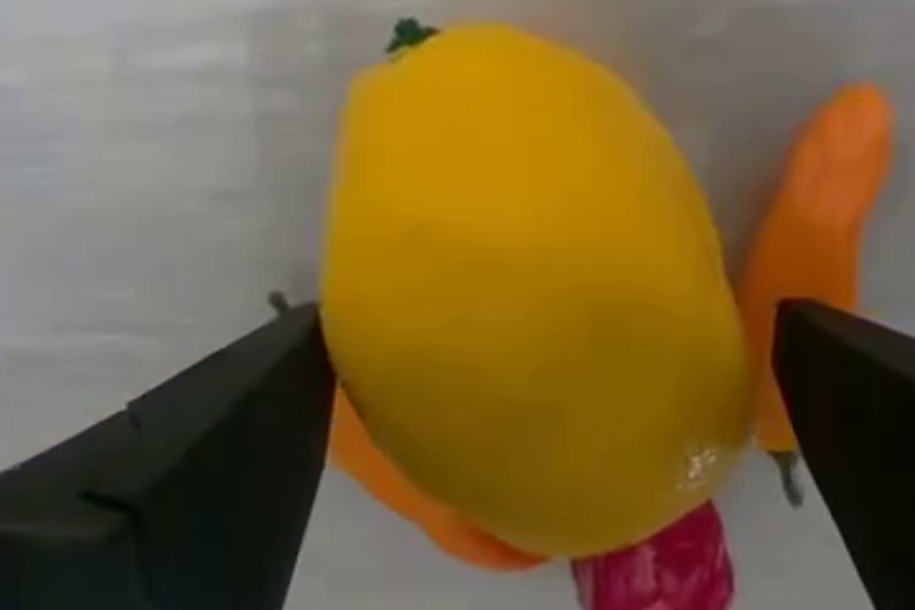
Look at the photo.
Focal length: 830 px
**In the camera image, which one lacks the other on its right side: the orange carrot or the red berry?**
the orange carrot

**Which direction, left or right in the image, do you nudge the red berry to move it farther from the orange carrot?**
left

